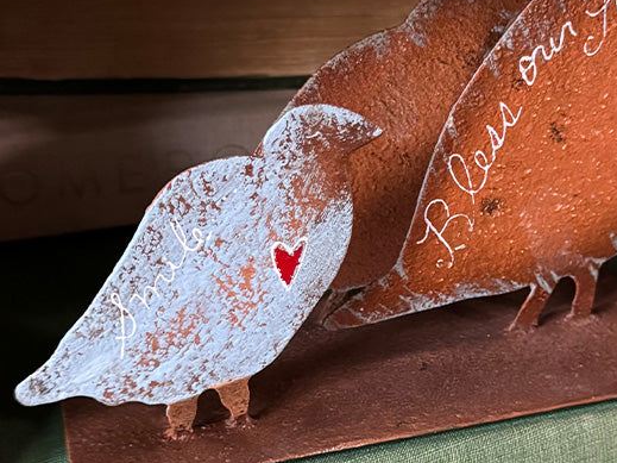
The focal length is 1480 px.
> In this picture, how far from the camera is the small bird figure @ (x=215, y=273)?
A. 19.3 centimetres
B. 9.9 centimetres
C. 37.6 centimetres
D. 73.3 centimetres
C
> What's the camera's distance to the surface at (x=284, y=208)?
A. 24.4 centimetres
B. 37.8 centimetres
B
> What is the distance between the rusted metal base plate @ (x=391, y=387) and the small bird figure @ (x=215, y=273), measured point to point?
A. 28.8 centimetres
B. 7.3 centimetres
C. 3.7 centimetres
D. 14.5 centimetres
B
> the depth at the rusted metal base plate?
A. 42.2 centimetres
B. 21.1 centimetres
A
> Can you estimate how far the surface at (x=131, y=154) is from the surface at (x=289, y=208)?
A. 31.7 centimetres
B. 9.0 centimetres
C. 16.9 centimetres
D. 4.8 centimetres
C
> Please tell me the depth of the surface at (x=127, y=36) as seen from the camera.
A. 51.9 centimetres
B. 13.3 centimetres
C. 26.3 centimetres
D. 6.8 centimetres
A
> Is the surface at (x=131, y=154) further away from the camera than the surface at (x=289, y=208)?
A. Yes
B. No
A
